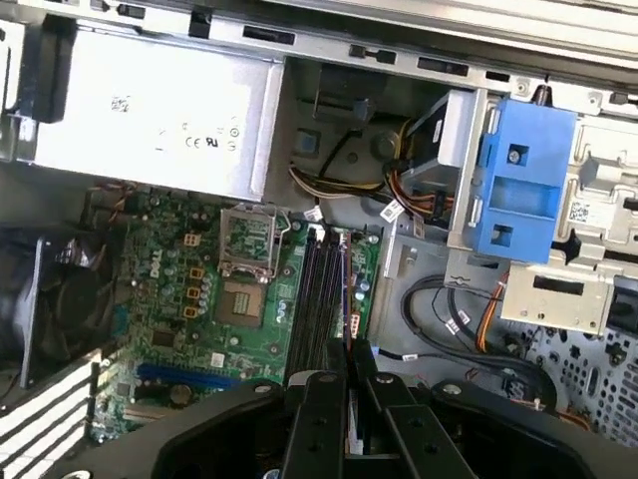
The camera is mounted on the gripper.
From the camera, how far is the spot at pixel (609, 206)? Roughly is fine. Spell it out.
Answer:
Twenty-two centimetres.
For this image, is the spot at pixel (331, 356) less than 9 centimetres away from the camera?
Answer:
No.
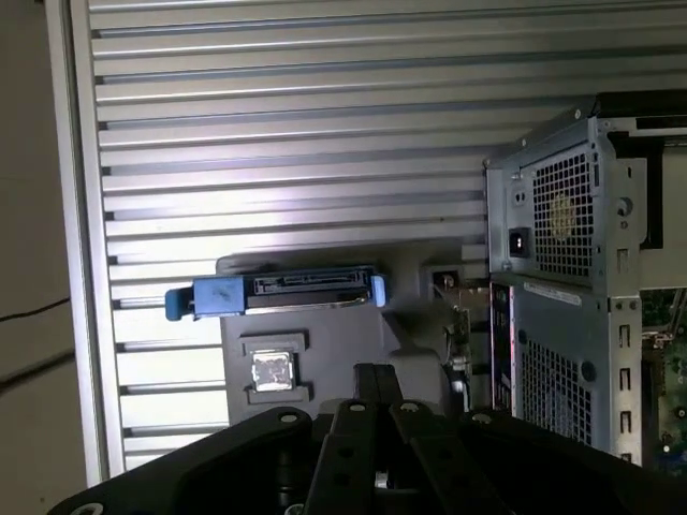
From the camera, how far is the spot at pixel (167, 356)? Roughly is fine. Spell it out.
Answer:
Thirty-eight centimetres.
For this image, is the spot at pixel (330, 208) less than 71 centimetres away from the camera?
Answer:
Yes.
